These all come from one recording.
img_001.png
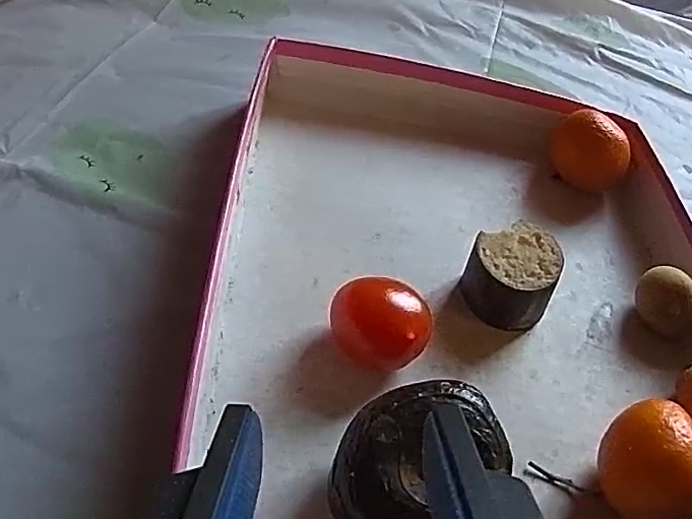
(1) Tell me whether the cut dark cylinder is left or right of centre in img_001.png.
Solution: right
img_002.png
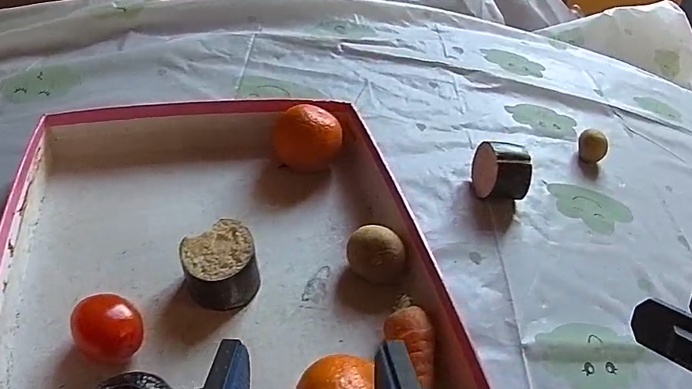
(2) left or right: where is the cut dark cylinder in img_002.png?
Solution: left
